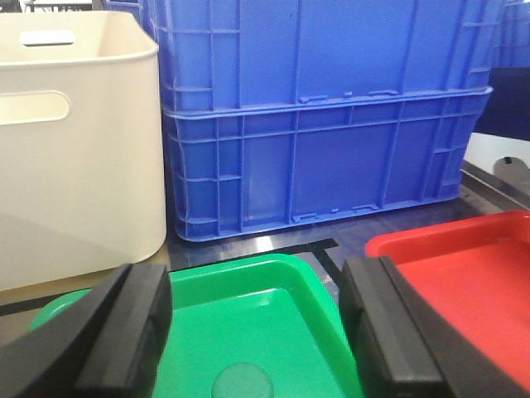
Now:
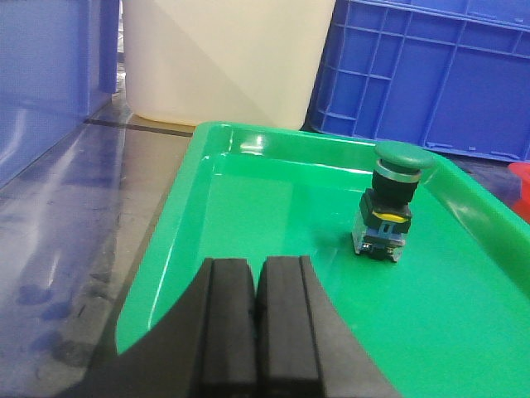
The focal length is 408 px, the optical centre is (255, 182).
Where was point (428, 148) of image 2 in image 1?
[294, 224]
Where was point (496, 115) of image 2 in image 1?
[349, 178]
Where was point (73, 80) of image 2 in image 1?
out of view
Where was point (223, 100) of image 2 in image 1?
[63, 255]
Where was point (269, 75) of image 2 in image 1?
[108, 217]
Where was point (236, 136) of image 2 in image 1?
hidden
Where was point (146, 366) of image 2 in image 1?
on the gripper
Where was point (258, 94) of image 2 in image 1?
[103, 237]
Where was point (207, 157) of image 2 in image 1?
hidden
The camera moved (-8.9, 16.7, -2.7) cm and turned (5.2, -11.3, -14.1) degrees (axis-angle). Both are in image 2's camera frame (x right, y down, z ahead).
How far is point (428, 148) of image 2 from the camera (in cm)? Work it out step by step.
Match in image 1: (294, 224)
Lens distortion: small
Without the rotation = (294, 224) rotated by (-5.2, 11.3, 14.1) degrees = (361, 283)
Shift in y = 283 - 148 = 135 px
Pixels from centre = 283 - 182 = 101 px
Depth = (focal length * move down - pixels from centre * move ahead) / shift = (408 * 16.7 - 101 * (-2.7)) / 135 = (6813.6 - (-272.7)) / 135 = 7086.3 / 135 = 52.5 cm
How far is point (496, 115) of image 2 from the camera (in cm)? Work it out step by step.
Match in image 1: (349, 178)
Lens distortion: small
Without the rotation = (349, 178) rotated by (-5.2, 11.3, 14.1) degrees = (432, 251)
Shift in y = 251 - 115 = 136 px
Pixels from centre = 251 - 182 = 69 px
Depth = (focal length * move down - pixels from centre * move ahead) / shift = (408 * 16.7 - 69 * (-2.7)) / 136 = (6813.6 - (-186.3)) / 136 = 6999.9 / 136 = 51.5 cm
